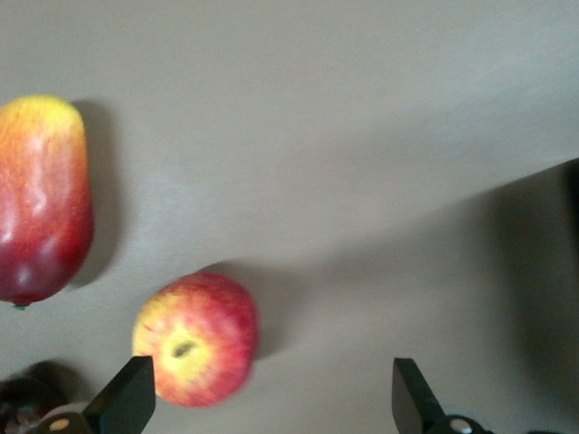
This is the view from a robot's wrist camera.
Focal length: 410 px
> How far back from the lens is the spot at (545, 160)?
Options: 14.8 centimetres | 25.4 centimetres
25.4 centimetres
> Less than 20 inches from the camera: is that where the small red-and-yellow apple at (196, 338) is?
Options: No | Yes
Yes
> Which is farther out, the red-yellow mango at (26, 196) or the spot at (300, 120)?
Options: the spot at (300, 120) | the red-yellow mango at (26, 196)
the spot at (300, 120)
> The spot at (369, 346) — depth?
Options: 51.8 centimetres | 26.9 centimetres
26.9 centimetres
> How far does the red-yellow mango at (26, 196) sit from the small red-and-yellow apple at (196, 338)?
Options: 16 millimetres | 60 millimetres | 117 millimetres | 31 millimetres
117 millimetres
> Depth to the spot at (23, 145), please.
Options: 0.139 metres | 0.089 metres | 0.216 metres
0.216 metres
